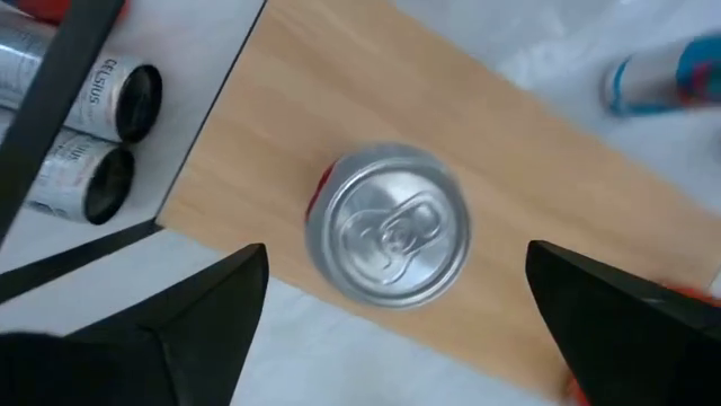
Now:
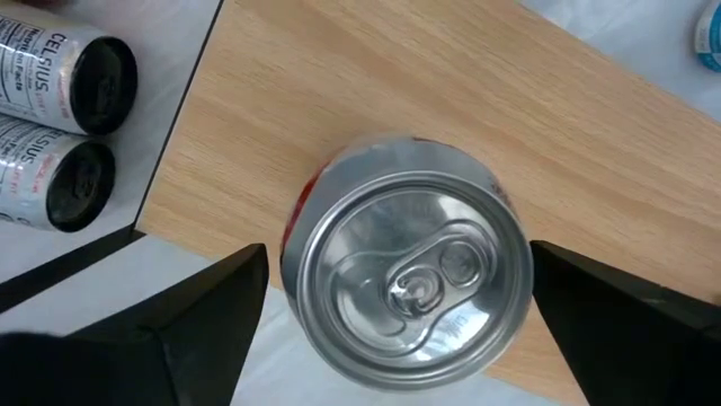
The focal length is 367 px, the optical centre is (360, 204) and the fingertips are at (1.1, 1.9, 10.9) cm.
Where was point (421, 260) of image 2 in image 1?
[401, 217]
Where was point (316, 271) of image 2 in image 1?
[334, 223]
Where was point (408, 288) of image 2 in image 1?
[393, 235]
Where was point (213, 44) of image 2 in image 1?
[235, 75]
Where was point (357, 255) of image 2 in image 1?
[361, 212]
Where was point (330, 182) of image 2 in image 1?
[344, 167]
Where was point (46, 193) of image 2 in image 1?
[84, 188]
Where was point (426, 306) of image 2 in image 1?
[404, 248]
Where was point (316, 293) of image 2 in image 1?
[333, 239]
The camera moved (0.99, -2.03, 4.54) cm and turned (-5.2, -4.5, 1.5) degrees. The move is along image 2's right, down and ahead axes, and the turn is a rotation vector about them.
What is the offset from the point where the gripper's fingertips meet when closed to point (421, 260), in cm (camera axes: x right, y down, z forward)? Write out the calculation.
In image 1: (401, 217)
Lens distortion: small
Corrected for the turn = (401, 217) rotated by (5.2, 4.5, -1.5) degrees = (430, 182)
Shift in y = 182 - 260 = -78 px
Pixels from centre = 182 - 204 = -22 px
Depth = (focal length · move down - pixels from centre · move ahead) / shift = (367 · (-2.03) - (-22) · 4.54) / (-78) = (-745.01 - (-99.88)) / (-78) = -645.13 / (-78) = 8.3 cm
Right of the camera = (x - centre x) · depth / focal length = (421 - 360) · 8.3 / 367 = 1.4 cm
Down from the camera = (y - centre y) · depth / focal length = (260 - 204) · 8.3 / 367 = 1.3 cm
Offset = (right, down, depth) - fingertips = (1.4, 1.3, 8.3) - (1.1, 1.9, 10.9) = (0.3, -0.6, -2.6) cm
Between the fingers? maybe
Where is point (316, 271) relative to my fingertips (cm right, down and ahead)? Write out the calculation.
In image 1: (334, 223)
Lens distortion: small
Corrected for the turn = (334, 223) rotated by (5.2, 4.5, -1.5) degrees = (363, 190)
Shift in y = 190 - 271 = -81 px
Pixels from centre = 190 - 204 = -14 px
Depth = (focal length · move down - pixels from centre · move ahead) / shift = (367 · (-2.03) - (-14) · 4.54) / (-81) = (-745.01 - (-63.56)) / (-81) = -681.45 / (-81) = 8.4 cm
Right of the camera = (x - centre x) · depth / focal length = (316 - 360) · 8.4 / 367 = -1.0 cm
Down from the camera = (y - centre y) · depth / focal length = (271 - 204) · 8.4 / 367 = 1.5 cm
Offset = (right, down, depth) - fingertips = (-1.0, 1.5, 8.4) - (1.1, 1.9, 10.9) = (-2.1, -0.4, -2.5) cm
Between the fingers? maybe
